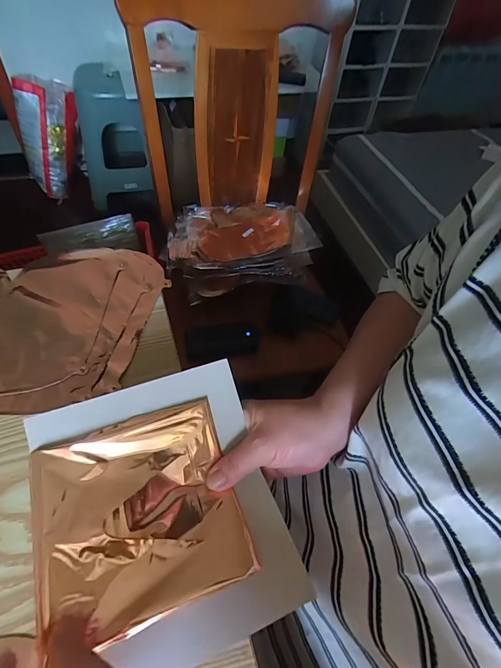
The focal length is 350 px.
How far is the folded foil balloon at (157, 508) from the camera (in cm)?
25.7
